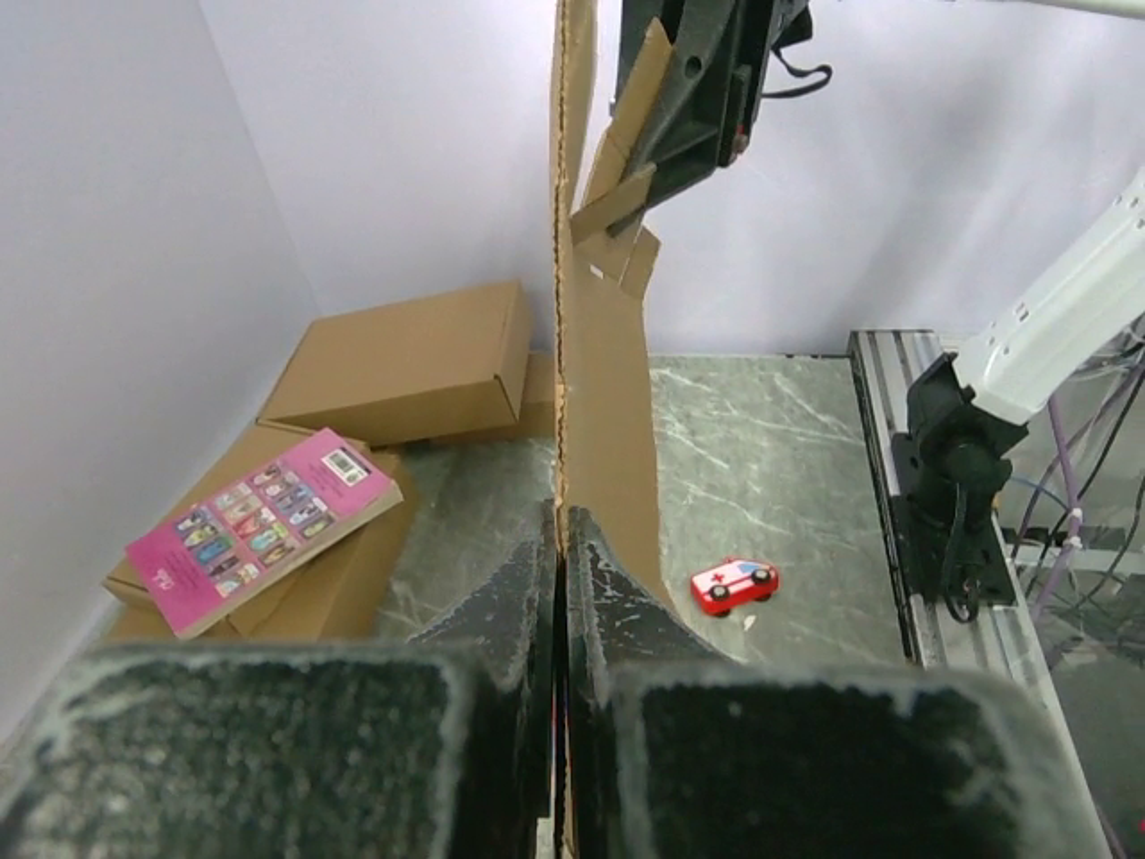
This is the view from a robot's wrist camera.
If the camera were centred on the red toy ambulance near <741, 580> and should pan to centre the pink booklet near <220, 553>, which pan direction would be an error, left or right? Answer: right
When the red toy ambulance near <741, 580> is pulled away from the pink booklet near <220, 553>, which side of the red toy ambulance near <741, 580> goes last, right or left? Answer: left
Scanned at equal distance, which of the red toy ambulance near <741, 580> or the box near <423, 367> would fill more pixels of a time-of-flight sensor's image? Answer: the box
